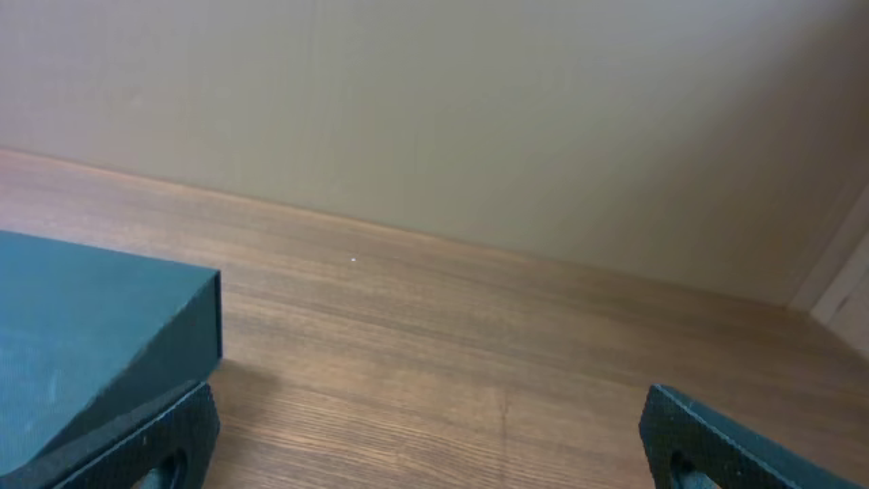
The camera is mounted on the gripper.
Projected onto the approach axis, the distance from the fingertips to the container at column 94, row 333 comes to 122 mm.
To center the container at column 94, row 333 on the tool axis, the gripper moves 183 mm left and 72 mm down.
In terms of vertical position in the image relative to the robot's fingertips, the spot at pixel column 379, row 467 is further down.
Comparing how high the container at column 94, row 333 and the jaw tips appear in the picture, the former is higher.
